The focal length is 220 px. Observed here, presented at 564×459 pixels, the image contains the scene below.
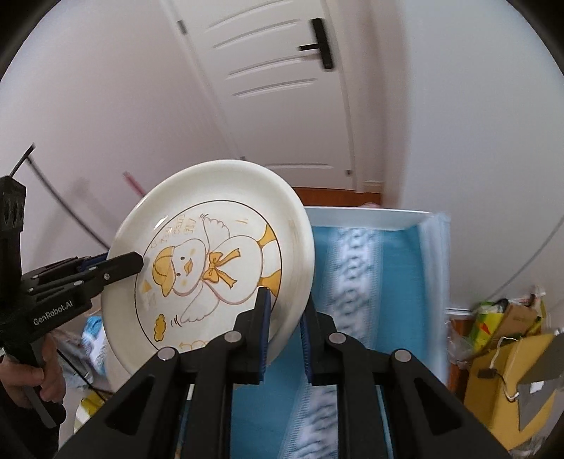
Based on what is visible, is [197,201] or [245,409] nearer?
[197,201]

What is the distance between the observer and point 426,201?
1.363ft

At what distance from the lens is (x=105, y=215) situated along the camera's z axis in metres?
0.706

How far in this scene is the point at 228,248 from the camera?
0.167 meters

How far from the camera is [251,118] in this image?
1.244 meters

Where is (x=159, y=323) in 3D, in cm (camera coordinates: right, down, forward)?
(-10.6, 7.2, 15.6)

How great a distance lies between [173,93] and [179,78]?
0.407 ft

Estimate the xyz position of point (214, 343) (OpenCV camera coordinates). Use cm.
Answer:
(-2.6, 4.0, 7.4)

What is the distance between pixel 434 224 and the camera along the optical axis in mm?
254

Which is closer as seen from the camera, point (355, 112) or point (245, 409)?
point (245, 409)

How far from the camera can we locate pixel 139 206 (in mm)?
187

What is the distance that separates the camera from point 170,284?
0.569 feet

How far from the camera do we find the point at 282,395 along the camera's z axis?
9.01 inches

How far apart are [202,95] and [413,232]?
4.754 ft

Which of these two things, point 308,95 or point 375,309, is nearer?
point 375,309

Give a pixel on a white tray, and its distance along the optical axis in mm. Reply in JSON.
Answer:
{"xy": [367, 219], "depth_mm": 304}

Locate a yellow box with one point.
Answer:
[508, 381]

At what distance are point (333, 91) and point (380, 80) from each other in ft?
0.915

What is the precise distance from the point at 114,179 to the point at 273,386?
0.999 metres
